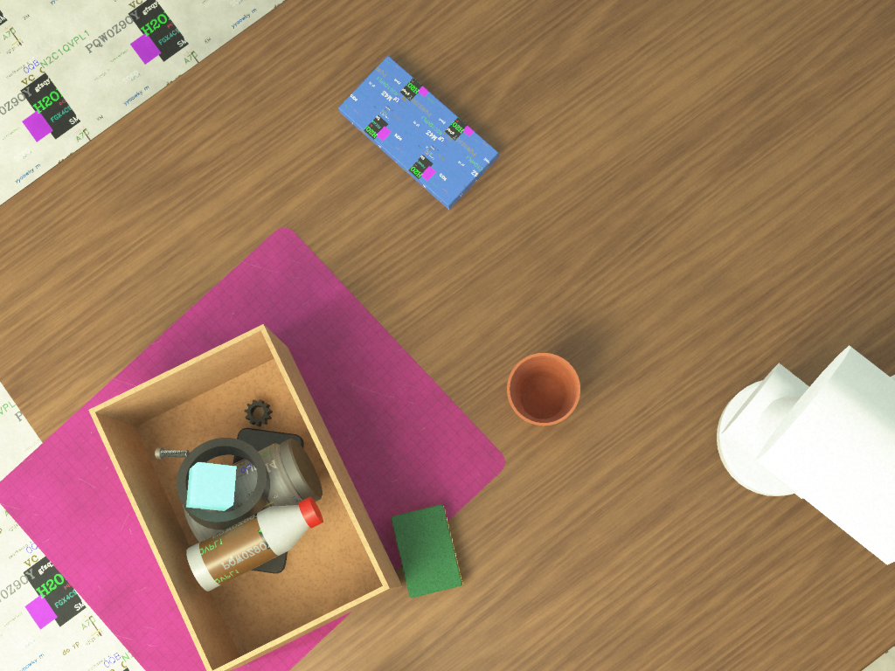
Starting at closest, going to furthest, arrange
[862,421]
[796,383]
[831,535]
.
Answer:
[862,421], [796,383], [831,535]

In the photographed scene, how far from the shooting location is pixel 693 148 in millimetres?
1761

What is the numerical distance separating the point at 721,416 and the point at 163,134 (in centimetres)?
72.2

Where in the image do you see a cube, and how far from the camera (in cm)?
[211, 487], 156.3 cm

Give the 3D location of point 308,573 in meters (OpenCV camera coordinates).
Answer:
(-0.154, 0.265, 1.705)

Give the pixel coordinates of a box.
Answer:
[419, 132]

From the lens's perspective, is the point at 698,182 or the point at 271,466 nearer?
the point at 271,466

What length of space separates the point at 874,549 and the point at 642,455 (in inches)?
28.75

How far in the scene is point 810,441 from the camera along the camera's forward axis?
3.148 feet

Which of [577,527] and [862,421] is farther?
[577,527]

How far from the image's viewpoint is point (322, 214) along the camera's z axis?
1769mm

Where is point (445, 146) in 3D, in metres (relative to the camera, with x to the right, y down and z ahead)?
(-0.002, -0.217, 1.753)

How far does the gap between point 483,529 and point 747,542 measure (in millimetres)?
292

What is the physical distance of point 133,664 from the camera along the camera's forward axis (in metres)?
2.348

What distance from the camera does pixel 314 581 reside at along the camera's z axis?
5.587ft

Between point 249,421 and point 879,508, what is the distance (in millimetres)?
923

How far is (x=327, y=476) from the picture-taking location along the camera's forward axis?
1720 mm

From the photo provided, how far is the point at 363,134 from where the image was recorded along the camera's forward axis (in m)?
1.781

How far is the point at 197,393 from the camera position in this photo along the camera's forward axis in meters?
1.728
